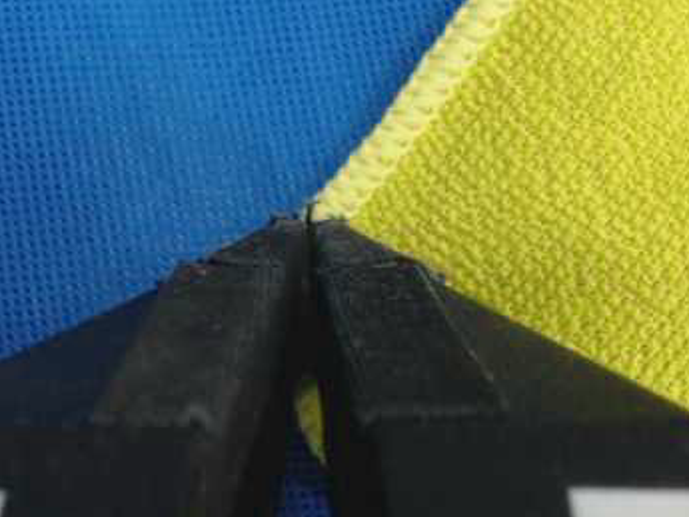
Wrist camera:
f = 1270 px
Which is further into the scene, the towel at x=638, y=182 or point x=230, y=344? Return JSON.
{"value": "towel at x=638, y=182"}
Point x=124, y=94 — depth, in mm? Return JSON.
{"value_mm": 168}
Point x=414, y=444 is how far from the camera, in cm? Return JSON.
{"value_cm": 8.3}
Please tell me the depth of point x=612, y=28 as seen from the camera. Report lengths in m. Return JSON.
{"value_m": 0.180}
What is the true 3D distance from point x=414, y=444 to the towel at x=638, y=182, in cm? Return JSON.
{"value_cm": 9.9}
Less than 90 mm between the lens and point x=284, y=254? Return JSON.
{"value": false}
